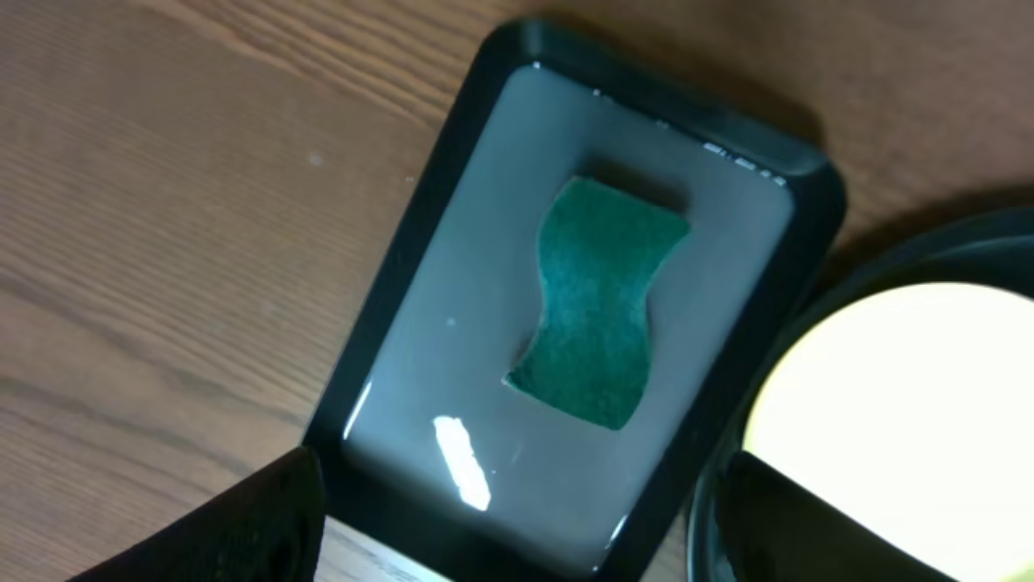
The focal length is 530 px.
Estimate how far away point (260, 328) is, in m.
0.311
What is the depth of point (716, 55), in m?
0.274
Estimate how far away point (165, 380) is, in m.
0.320
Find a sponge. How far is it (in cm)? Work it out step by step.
Location: (611, 235)
Edge pixels: (564, 411), (624, 193)
Apparent size = √((624 - 564)² + (411 - 193)²) = 226 px
Physical size ≈ 11.2 cm
Depth = focal length × physical size / apparent size = 530 × 11.2 / 226 = 26.3 cm
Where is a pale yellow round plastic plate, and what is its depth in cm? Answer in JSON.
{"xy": [892, 421], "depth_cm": 27.9}
